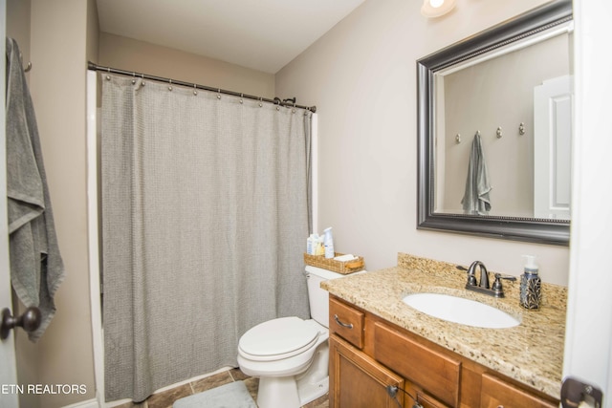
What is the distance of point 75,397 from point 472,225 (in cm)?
226

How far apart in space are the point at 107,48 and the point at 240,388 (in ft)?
9.14

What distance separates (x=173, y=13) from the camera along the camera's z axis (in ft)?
6.32

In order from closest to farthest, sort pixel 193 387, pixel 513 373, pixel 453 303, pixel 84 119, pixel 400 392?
pixel 513 373, pixel 400 392, pixel 453 303, pixel 84 119, pixel 193 387

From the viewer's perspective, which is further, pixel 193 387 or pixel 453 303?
pixel 193 387

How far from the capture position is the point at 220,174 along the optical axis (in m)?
1.88

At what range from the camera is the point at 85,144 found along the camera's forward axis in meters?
1.48

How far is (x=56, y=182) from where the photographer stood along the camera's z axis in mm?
1414

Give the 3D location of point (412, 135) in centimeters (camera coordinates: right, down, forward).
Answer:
(59, -38, 148)

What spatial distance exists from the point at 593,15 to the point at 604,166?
241mm

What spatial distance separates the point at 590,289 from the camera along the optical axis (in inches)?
16.8

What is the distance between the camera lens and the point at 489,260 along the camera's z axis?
1.18 metres

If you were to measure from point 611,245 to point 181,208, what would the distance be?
186 cm

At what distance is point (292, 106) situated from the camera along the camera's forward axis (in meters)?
2.15

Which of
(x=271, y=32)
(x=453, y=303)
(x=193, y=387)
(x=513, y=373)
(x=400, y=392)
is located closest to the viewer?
(x=513, y=373)

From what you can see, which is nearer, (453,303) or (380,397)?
(380,397)

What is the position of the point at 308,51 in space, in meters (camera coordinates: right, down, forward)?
(0.02, -1.33, 2.34)

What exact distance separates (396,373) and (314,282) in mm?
956

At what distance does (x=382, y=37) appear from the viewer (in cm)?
165

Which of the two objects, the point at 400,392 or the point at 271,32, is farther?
the point at 271,32

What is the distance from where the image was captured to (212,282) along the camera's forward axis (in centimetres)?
185

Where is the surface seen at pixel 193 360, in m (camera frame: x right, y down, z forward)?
(-0.75, 1.05, 1.80)

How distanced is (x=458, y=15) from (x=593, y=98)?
1.14 m
